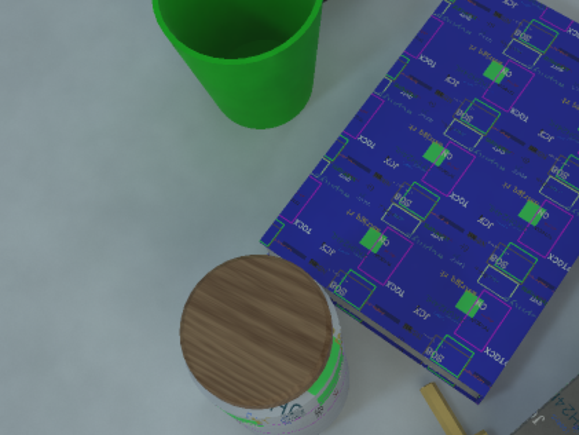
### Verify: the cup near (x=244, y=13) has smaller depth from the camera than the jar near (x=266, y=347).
no

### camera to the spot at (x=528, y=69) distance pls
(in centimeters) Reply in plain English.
49.5 centimeters or so.

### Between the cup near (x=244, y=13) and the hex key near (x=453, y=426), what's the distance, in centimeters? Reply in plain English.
The distance is about 25.4 centimeters.

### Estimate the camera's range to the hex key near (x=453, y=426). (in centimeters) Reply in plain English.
Its depth is about 46.0 centimeters.

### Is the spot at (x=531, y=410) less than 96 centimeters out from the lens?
yes

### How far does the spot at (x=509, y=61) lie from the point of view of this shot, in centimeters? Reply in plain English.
The depth is 49.7 centimeters.

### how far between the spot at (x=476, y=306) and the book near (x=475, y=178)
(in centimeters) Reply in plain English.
It's about 6.8 centimeters.

